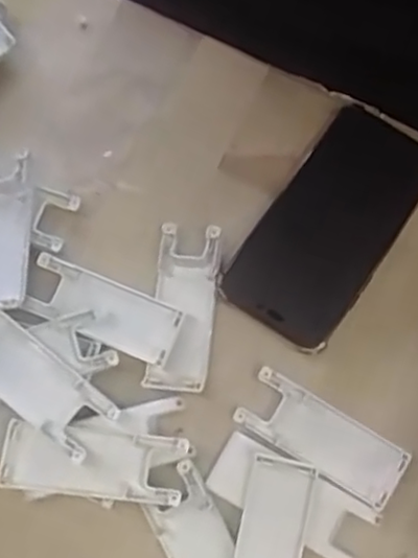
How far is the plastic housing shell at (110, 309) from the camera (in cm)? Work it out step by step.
Opposite edges: (36, 264), (179, 327)
Real size ≈ 9.9 cm
Size in the image = √((179 − 36)² + (327 − 264)²) = 156 px
Focal length ≈ 690 px
Distance from the camera = focal length × real size / size in the image = 690 × 9.9 / 156 = 43.8 cm
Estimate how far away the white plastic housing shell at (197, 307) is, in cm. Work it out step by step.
Opposite edges: (207, 226), (187, 392)
Real size ≈ 10.7 cm
Size in the image = √((207 − 187)² + (392 − 226)²) = 167 px
Distance from the camera = focal length × real size / size in the image = 690 × 10.7 / 167 = 44.2 cm
